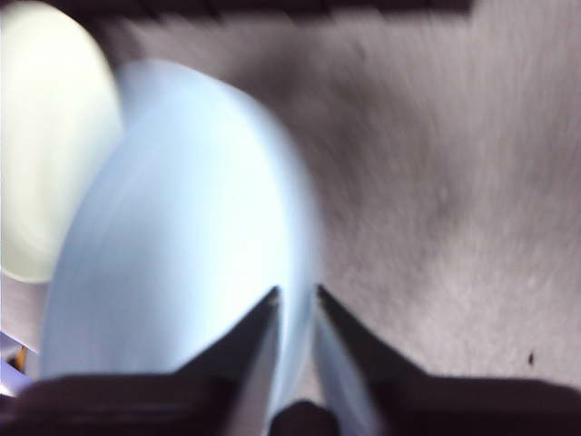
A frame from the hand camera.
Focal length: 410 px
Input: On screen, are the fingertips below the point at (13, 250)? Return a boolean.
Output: True.
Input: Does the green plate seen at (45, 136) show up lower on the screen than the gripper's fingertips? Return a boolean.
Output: False.
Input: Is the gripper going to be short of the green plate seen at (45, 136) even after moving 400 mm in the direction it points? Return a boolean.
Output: false
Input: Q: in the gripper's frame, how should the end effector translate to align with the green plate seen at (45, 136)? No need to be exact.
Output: It needs 206 mm to the left and 12 mm up.
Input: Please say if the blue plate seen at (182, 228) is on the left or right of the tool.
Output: The blue plate seen at (182, 228)? left.
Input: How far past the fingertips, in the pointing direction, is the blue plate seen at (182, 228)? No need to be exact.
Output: 87 mm ahead.
